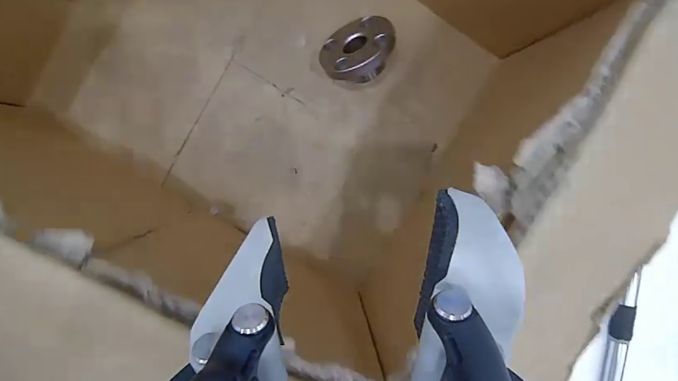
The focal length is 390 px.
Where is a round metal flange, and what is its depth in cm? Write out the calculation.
Location: (358, 51)
Opposite edges: (325, 74), (395, 30)
Apparent size = √((395 - 325)² + (74 - 30)²) = 83 px
Actual size ≈ 6.2 cm
Depth = focal length · actual size / apparent size = 390 · 6.2 / 83 = 29.1 cm
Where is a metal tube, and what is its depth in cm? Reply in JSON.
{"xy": [618, 352], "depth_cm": 36.9}
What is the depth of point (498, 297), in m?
0.09
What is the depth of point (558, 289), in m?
0.19
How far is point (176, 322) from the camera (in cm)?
15.8
